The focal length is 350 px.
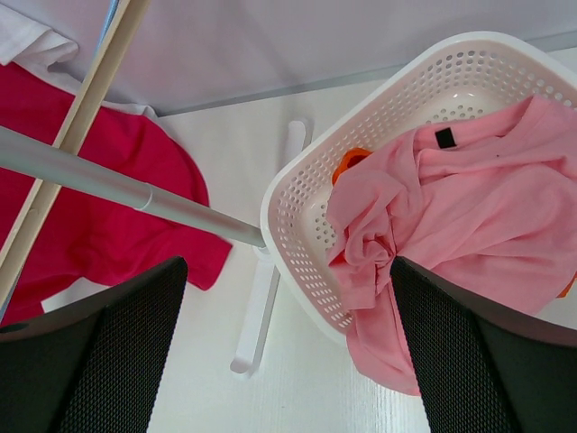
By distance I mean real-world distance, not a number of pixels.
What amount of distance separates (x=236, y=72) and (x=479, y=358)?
0.551 metres

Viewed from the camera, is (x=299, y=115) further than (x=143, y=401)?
Yes

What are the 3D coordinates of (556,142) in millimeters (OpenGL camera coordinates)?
(218, 63, -288)

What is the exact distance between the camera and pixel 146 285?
110 millimetres

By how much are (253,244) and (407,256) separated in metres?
0.194

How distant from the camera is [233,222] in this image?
39.3cm

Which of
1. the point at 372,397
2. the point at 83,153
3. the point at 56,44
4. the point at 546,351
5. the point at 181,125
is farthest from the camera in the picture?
the point at 181,125

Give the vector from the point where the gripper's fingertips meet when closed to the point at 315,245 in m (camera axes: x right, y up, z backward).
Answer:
(0.032, -0.021, -0.339)

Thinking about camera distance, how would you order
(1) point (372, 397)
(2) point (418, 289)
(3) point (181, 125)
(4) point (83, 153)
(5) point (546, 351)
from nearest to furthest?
1. (5) point (546, 351)
2. (2) point (418, 289)
3. (1) point (372, 397)
4. (4) point (83, 153)
5. (3) point (181, 125)

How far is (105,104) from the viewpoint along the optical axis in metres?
0.587

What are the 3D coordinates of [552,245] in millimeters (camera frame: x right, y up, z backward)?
(202, -21, -271)

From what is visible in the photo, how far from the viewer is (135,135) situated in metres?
0.605

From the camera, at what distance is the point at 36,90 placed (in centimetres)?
49.3

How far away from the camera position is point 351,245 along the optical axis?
32.1 centimetres

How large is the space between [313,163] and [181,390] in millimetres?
379

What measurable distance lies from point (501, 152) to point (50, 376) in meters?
0.355

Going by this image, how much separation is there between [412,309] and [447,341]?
0.028m

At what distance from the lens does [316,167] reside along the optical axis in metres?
0.456

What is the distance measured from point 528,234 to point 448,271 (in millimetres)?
69

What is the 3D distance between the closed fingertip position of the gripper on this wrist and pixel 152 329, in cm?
6.0

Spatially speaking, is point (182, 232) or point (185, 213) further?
point (182, 232)

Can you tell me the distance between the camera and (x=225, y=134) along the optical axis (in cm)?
59.7

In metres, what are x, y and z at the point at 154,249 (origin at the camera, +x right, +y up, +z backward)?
(-0.220, -0.049, -0.560)

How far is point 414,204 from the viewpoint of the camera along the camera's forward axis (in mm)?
318

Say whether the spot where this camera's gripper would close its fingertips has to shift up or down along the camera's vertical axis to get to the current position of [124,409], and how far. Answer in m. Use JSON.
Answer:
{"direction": "down", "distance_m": 0.036}

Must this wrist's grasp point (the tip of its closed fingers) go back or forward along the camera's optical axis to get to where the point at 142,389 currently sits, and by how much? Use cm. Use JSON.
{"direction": "back", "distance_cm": 4.3}

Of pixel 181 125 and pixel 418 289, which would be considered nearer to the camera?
pixel 418 289
